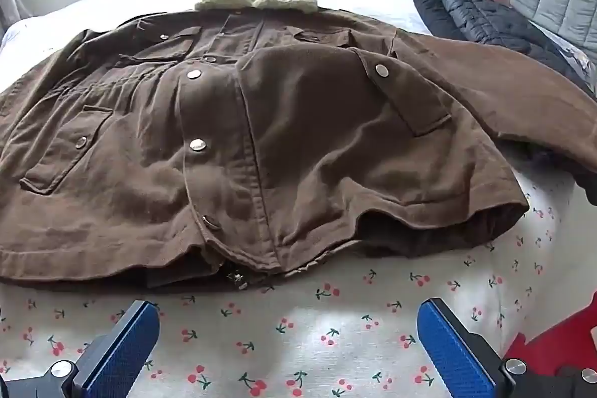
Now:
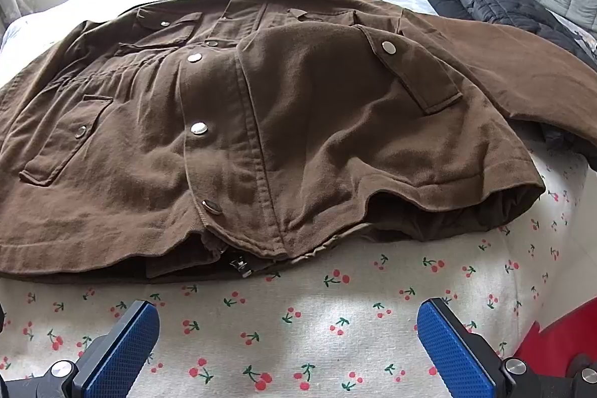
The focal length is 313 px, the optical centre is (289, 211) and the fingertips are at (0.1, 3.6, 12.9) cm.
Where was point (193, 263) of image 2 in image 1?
[192, 275]
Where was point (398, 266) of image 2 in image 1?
[385, 281]
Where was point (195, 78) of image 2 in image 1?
[195, 95]
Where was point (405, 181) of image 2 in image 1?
[393, 200]
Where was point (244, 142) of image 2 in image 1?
[241, 159]
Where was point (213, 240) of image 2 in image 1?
[212, 254]
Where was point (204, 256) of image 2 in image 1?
[203, 268]
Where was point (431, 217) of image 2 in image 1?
[418, 234]
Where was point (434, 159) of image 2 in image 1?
[422, 179]
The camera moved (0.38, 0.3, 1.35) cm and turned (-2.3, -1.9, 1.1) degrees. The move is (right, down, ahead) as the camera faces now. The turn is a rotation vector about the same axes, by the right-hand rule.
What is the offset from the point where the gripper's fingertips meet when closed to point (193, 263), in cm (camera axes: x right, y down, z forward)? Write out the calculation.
Match in image 1: (192, 275)
Lens distortion: too large to triangulate
Depth: about 19.9 cm
Right of the camera: about -6.3 cm
Down from the camera: about 3.5 cm
From the fingertips = (right, down, depth) - fingertips = (-6.3, 3.5, 19.9) - (0.1, 3.6, 12.9) = (-6.4, -0.1, 7.0) cm
Would the fingertips close on that exact spot? no
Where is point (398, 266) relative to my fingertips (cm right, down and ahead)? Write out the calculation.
Match in image 1: (385, 281)
Lens distortion: small
With the camera's turn undone = (385, 281) rotated by (2.3, 1.9, -1.1) degrees = (397, 267)
Shift in x = 397 - 398 = -1 px, too small to triangulate
Depth: about 22.6 cm
Right of the camera: about 8.3 cm
Down from the camera: about 4.2 cm
From the fingertips = (right, down, depth) - fingertips = (8.3, 4.2, 22.6) - (0.1, 3.6, 12.9) = (8.2, 0.6, 9.7) cm
Would the fingertips close on that exact spot? no
